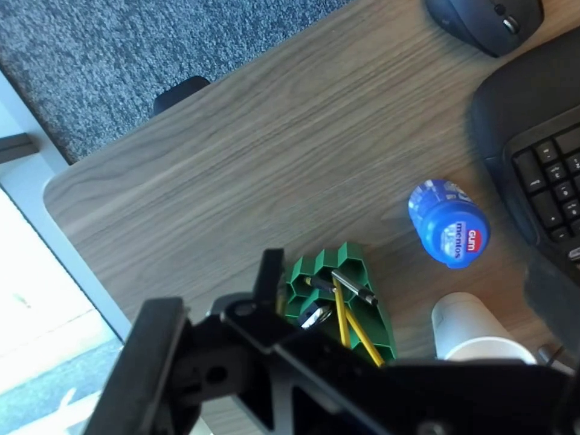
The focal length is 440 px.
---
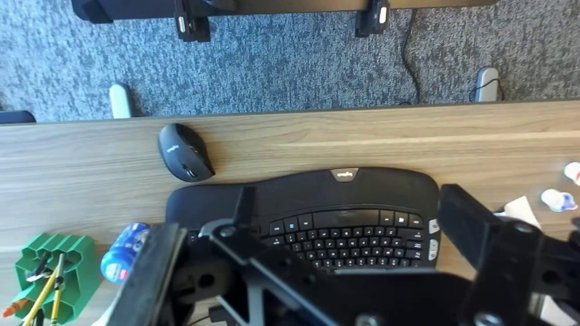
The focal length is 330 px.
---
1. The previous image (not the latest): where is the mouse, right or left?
right
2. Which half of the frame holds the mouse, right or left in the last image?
left
